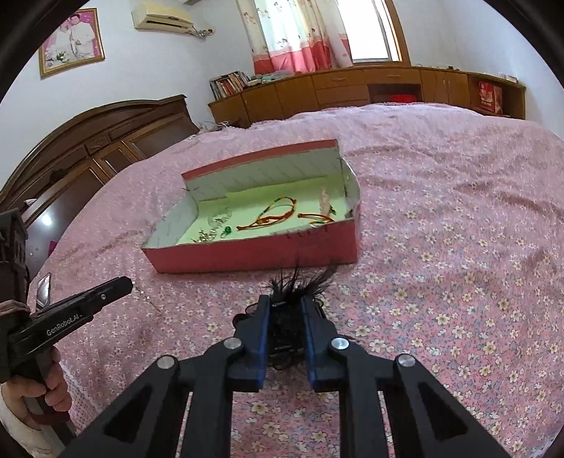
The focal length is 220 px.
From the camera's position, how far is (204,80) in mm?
1985

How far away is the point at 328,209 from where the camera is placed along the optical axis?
0.912 feet

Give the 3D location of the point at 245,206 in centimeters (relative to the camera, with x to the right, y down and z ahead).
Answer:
(-6.1, -3.8, 36.2)

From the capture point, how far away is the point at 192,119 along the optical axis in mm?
1837

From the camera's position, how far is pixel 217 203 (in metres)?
0.38

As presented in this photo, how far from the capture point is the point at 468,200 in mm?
213

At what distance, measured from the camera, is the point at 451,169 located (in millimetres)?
279

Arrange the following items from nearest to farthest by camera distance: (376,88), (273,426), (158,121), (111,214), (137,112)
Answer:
1. (273,426)
2. (111,214)
3. (137,112)
4. (158,121)
5. (376,88)

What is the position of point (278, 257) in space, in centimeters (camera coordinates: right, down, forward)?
(-0.3, 2.8, 21.7)

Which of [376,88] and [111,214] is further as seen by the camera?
[376,88]

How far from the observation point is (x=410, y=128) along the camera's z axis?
41.4 centimetres

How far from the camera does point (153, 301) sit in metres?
0.24

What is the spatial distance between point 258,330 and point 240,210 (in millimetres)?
287

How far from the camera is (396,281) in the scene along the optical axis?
0.17 metres

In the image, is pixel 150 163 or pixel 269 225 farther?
pixel 150 163

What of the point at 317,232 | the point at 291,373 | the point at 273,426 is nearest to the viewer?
the point at 273,426

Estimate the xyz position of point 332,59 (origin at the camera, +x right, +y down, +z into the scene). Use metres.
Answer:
(0.501, -1.755, 1.730)

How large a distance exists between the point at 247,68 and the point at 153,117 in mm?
1401

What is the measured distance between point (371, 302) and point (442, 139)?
0.40m

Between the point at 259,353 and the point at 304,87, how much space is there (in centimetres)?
229.0

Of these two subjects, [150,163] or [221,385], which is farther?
[150,163]

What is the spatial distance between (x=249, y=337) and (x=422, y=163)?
385 millimetres

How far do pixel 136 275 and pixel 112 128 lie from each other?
130.4 centimetres
